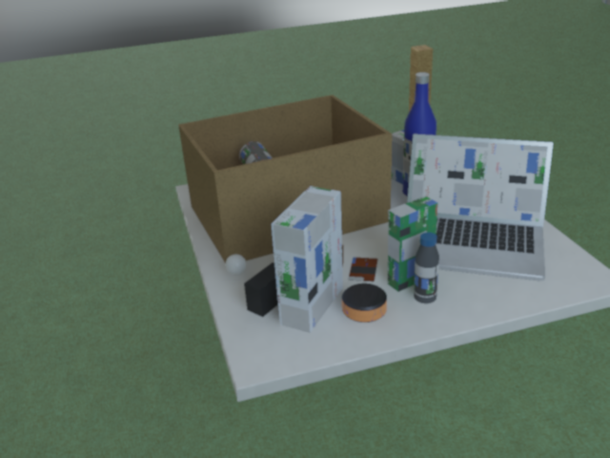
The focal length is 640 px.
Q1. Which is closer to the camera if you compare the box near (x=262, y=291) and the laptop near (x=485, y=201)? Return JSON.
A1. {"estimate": "box"}

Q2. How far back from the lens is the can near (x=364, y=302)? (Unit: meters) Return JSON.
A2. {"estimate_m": 1.19}

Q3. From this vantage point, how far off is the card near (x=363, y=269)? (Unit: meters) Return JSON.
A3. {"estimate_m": 1.34}

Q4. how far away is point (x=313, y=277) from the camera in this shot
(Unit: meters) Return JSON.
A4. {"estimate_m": 1.14}

